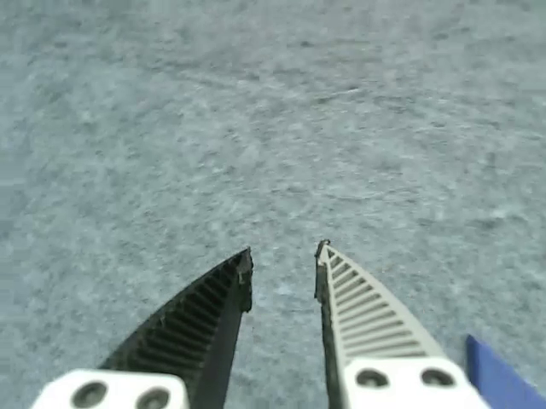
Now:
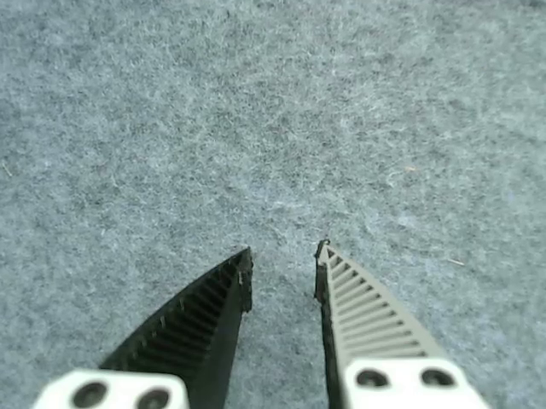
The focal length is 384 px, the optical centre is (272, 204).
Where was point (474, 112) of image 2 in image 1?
[308, 192]
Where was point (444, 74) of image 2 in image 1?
[278, 170]
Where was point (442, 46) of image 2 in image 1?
[270, 150]
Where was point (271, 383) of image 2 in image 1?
out of view
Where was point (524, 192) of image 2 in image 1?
[365, 242]
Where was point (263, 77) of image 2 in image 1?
[146, 209]
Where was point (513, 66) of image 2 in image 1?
[326, 150]
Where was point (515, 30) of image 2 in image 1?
[319, 123]
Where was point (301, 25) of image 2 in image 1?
[164, 163]
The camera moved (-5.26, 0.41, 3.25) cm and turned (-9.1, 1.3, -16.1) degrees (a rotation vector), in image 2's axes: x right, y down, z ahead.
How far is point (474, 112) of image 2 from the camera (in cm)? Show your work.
Match in image 1: (308, 192)
Lens distortion: small
Corrected for the turn = (308, 192) rotated by (9.1, -1.3, 16.1) degrees = (310, 141)
Shift in x = 310 - 474 = -164 px
Pixels from centre = 310 - 272 = 38 px
Depth = (focal length * move right - pixels from centre * move ahead) / shift = (384 * (-5.26) - 38 * 3.25) / (-164) = (-2019.84 - 123.5) / (-164) = -2143.34 / (-164) = 13.1 cm
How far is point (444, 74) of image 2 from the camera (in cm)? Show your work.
Match in image 1: (278, 170)
Lens distortion: small
Corrected for the turn = (278, 170) rotated by (9.1, -1.3, 16.1) degrees = (288, 110)
Shift in x = 288 - 444 = -156 px
Pixels from centre = 288 - 272 = 16 px
Depth = (focal length * move right - pixels from centre * move ahead) / shift = (384 * (-5.26) - 16 * 3.25) / (-156) = (-2019.84 - 52) / (-156) = -2071.84 / (-156) = 13.3 cm
